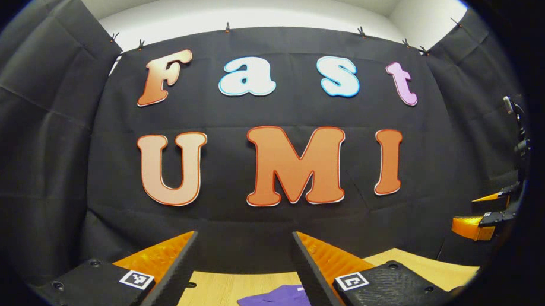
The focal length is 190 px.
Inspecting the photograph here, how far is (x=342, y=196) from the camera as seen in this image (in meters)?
0.763

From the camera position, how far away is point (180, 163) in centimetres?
75.4

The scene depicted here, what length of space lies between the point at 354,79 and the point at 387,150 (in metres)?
0.441

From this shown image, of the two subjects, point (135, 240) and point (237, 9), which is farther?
point (237, 9)

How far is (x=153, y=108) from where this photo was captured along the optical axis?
793 mm

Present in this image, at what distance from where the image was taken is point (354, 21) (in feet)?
3.664

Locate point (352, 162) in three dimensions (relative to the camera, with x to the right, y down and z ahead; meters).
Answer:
(0.355, 0.049, 0.782)

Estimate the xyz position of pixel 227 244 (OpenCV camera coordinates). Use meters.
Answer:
(-0.175, 0.440, 0.702)

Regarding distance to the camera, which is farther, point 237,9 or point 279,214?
point 237,9

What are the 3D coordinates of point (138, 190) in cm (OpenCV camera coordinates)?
(-62.5, 20.8, 72.1)

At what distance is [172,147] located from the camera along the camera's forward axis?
760mm

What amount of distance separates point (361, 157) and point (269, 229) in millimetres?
534

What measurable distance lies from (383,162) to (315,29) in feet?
3.154

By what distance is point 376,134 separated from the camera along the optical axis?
80.3 cm

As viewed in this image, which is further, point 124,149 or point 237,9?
point 237,9

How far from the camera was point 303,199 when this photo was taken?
2.494 ft

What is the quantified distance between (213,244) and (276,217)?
30.1 centimetres

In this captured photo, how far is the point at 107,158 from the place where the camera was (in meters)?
0.716

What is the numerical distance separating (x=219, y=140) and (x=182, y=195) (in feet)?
1.034

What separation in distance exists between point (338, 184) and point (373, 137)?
0.309 meters

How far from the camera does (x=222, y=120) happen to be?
0.799m
